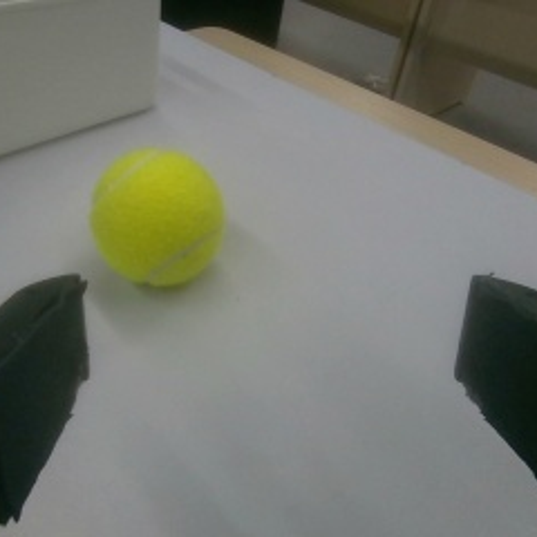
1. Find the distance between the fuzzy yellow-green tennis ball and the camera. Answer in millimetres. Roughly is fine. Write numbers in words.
two hundred thirteen millimetres
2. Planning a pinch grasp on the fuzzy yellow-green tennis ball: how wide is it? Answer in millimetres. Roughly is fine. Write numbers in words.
sixty-two millimetres
